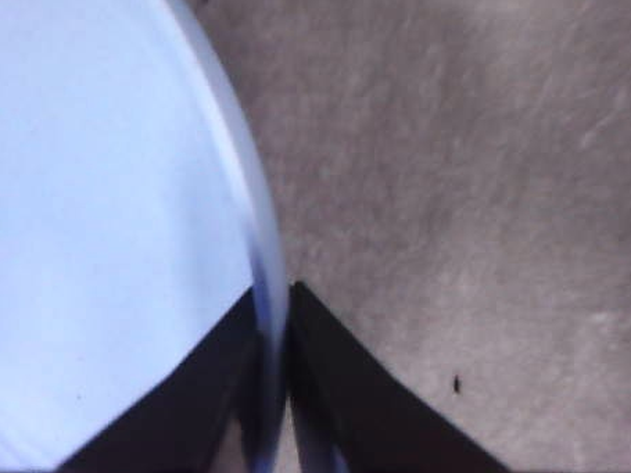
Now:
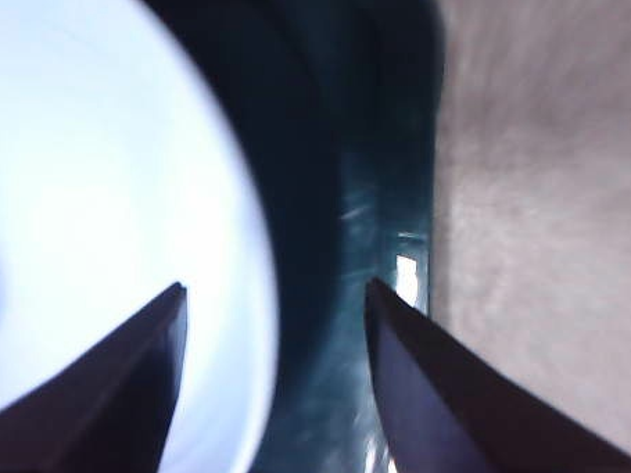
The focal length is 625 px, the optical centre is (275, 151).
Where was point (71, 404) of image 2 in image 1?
on the gripper
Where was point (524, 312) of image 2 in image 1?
out of view
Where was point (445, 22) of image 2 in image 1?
out of view
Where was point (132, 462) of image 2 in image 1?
on the gripper
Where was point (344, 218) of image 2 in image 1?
out of view
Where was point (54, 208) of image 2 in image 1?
out of view
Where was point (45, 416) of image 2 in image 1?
on the gripper
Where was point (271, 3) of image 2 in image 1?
out of view
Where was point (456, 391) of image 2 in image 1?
on the gripper
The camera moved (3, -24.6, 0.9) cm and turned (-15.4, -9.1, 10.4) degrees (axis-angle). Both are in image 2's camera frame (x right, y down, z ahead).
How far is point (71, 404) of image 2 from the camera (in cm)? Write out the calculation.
In image 1: it moves with the camera, so can't triangulate
Depth by eye ≈ 7.8 cm
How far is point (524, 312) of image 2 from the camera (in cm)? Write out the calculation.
In image 1: out of view, so can't triangulate
Depth by eye ≈ 15.5 cm
